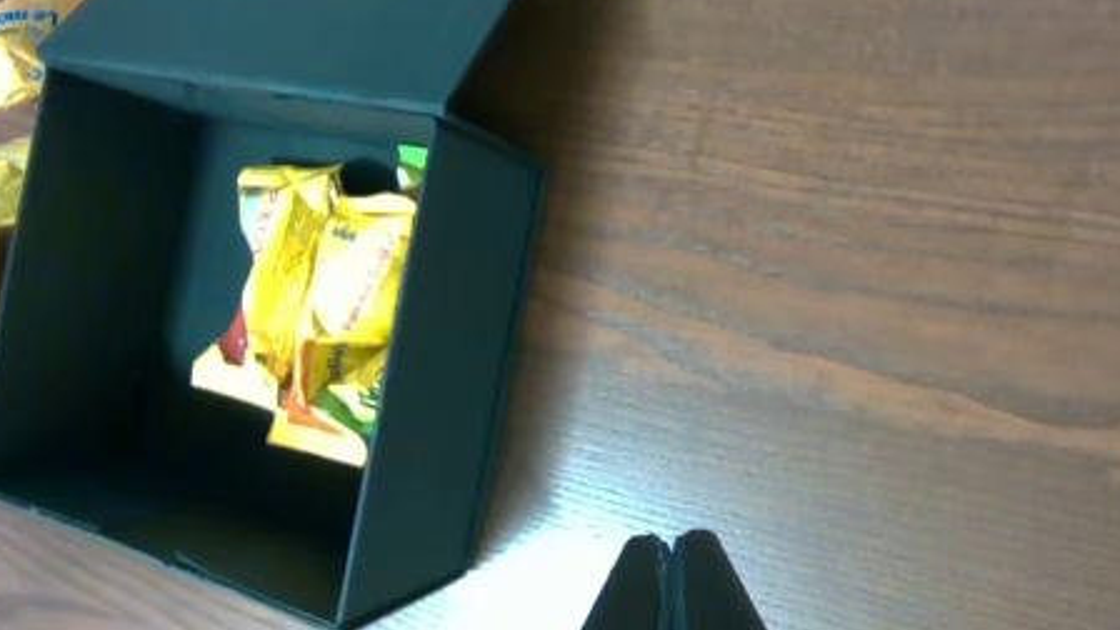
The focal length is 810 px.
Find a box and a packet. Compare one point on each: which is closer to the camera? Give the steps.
Box: pixel (276, 41), depth ≈ 31.0 cm
Packet: pixel (8, 28), depth ≈ 40.8 cm
Depths: 31.0 < 40.8
Answer: box
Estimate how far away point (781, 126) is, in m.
0.323
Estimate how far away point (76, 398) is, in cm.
36.8
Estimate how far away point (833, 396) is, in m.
0.309
